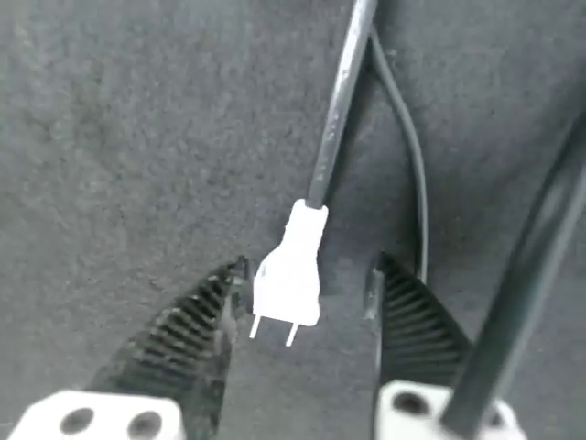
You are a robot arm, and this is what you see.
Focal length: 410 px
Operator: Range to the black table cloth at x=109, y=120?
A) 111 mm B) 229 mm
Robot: A) 111 mm
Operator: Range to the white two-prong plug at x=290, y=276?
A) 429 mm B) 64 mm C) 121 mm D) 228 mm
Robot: C) 121 mm
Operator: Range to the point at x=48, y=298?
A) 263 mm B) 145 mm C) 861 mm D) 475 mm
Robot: B) 145 mm
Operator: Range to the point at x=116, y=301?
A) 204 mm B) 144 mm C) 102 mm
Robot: B) 144 mm
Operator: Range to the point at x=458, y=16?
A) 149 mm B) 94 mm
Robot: B) 94 mm
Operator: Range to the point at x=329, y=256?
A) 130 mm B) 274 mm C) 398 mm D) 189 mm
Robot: A) 130 mm
